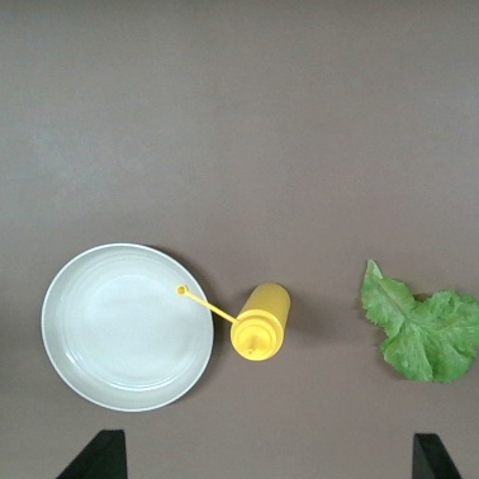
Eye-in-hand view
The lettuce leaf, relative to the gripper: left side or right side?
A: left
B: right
B: right

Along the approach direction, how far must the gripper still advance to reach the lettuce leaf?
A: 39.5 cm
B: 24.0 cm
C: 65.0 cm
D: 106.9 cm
A: 39.5 cm

